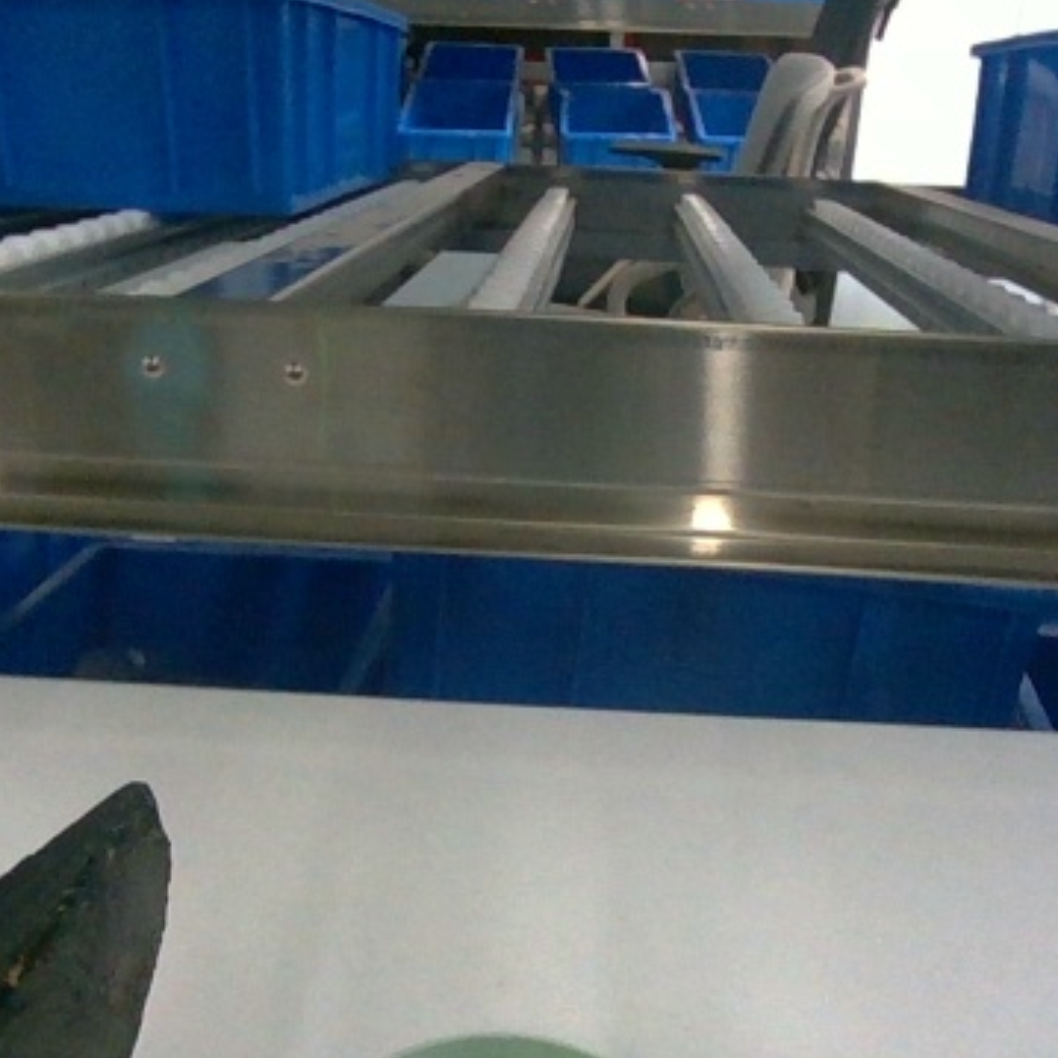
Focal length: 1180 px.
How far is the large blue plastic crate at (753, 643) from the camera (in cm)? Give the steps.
Real size ≈ 45.6 cm
Endpoints: (392, 624), (1027, 659)
Size in the image = √((1027 − 392)² + (659 − 624)²) = 636 px
Distance from the camera = focal length × real size ÷ size in the image = 1180 × 45.6 ÷ 636 = 84.6 cm
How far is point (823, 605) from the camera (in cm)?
81.7
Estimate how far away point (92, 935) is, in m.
0.086
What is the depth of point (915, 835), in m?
0.477
